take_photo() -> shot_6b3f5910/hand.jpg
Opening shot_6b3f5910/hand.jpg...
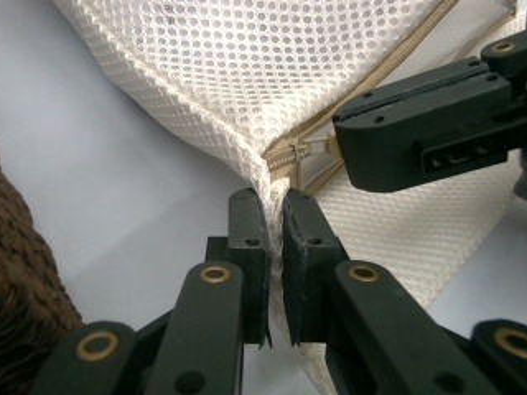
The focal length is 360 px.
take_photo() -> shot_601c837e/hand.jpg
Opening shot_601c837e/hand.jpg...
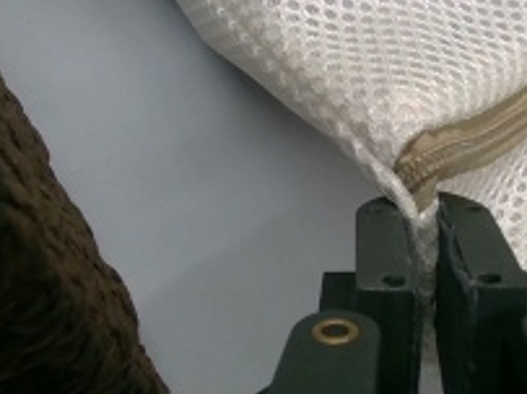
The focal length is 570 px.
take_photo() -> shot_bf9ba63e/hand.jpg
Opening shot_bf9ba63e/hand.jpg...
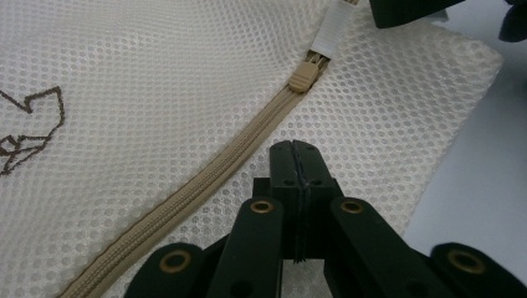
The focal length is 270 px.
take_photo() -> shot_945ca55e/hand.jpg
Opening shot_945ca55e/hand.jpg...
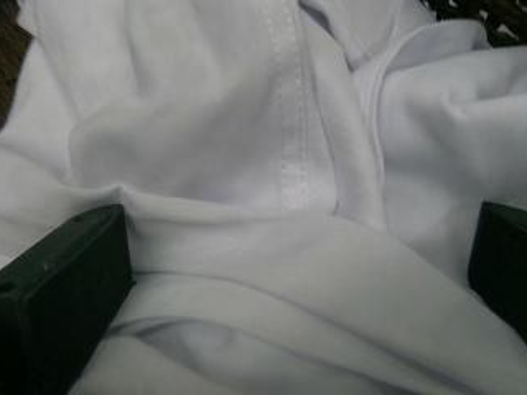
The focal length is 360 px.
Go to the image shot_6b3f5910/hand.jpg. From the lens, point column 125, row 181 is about 14 centimetres away.
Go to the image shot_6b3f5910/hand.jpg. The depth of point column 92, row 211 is 13 centimetres.
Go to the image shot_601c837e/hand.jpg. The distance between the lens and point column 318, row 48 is 11 centimetres.
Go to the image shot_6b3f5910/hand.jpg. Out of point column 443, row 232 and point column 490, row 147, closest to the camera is point column 490, row 147.
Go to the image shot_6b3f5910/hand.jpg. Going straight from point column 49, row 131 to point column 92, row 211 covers 5 centimetres.
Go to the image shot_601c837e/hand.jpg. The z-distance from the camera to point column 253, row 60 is 12 centimetres.
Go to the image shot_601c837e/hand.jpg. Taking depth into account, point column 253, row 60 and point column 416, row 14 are 4 centimetres apart.
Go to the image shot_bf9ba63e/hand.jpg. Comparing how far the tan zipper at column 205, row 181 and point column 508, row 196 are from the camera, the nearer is the tan zipper at column 205, row 181.
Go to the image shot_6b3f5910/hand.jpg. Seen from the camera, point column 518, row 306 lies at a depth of 15 centimetres.
